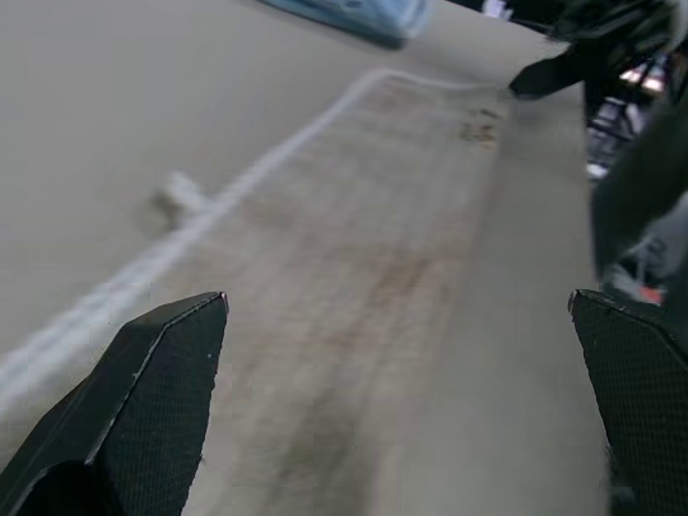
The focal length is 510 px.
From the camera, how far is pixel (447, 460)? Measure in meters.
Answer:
It's 0.155 meters away.
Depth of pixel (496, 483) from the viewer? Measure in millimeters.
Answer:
Roughly 155 millimeters from the viewpoint.
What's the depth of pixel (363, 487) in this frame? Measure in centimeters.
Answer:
About 14.2 centimeters from the camera.
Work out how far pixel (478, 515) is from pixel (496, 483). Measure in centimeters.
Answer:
My estimate is 1.3 centimeters.
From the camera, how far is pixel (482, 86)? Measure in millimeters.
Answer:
The depth is 446 millimeters.
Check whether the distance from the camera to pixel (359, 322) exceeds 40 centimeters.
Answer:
No.
